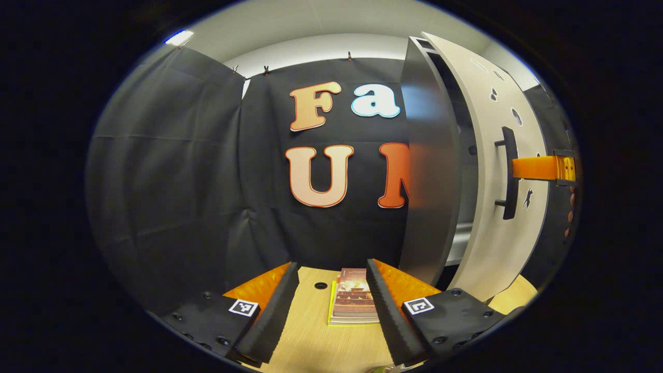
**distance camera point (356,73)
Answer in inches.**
27.3

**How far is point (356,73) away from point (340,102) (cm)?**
25.1

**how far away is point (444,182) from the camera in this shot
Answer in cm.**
25.8

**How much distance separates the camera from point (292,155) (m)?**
0.775

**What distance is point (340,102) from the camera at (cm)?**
71.5

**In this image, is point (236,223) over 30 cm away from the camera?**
Yes.

